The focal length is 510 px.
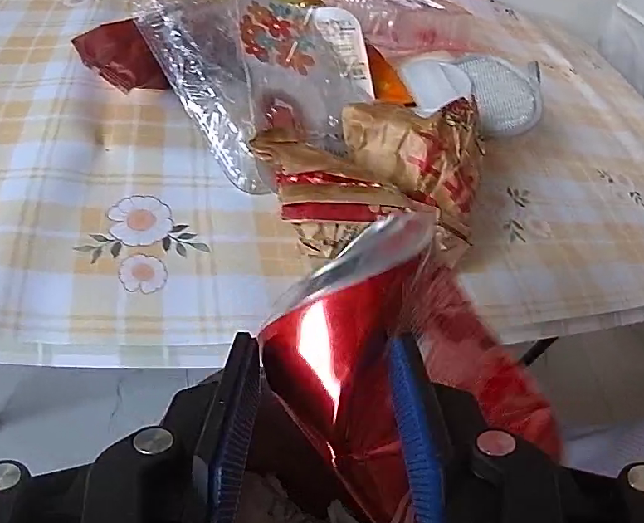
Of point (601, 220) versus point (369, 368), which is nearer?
point (369, 368)

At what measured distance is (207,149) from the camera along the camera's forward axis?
1.090ft

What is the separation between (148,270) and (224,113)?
11.0 cm

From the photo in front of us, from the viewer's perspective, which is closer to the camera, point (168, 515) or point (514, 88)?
point (168, 515)

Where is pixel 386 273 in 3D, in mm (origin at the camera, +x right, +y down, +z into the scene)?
(15, 3, 122)

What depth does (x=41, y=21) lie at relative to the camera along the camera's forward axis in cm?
38.2

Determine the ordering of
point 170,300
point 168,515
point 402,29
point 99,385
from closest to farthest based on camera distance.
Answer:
1. point 168,515
2. point 170,300
3. point 402,29
4. point 99,385

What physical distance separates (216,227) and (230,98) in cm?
8.3

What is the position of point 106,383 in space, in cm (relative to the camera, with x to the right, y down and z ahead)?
(-31.3, 18.4, 68.8)

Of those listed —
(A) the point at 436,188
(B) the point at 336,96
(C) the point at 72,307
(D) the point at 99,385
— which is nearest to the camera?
(C) the point at 72,307

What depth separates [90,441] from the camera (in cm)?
62.8

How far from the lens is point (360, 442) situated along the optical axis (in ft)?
0.373

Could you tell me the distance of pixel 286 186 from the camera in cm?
25.9

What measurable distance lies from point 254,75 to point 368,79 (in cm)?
9.8

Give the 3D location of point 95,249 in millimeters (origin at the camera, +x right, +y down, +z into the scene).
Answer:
(-124, -5, 261)

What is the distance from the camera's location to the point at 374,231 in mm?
137

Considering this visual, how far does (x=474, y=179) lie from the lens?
301 mm

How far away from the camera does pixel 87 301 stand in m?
0.241

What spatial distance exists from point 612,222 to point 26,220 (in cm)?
46.8

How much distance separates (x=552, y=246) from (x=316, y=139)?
0.664ft

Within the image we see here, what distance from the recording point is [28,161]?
0.282 meters

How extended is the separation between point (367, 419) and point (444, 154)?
0.213 meters

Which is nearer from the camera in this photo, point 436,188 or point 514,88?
point 436,188
